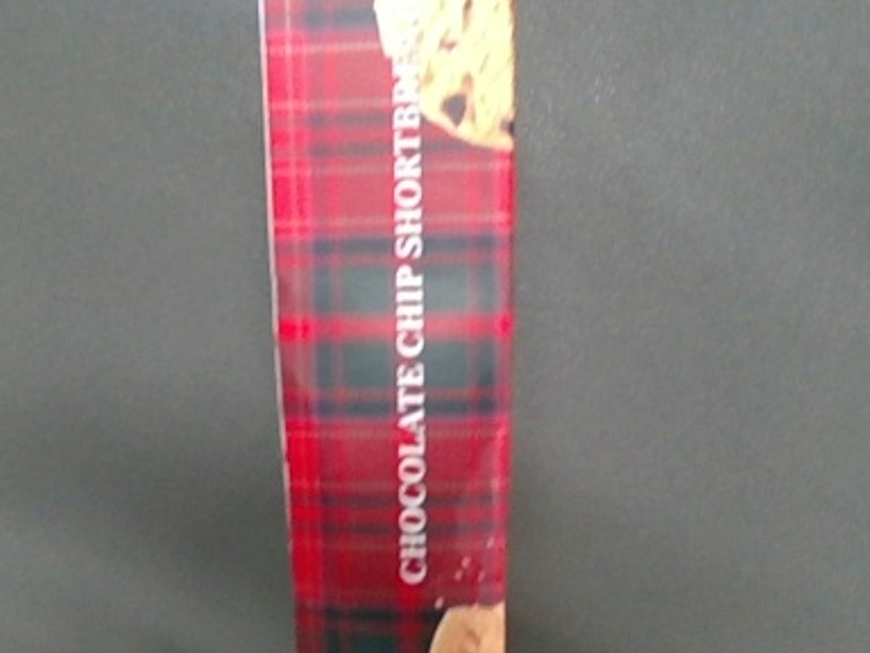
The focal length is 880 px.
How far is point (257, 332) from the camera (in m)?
0.232
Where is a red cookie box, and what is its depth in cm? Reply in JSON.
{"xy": [397, 416], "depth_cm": 17.9}
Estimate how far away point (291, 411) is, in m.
0.183
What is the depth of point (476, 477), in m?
0.179
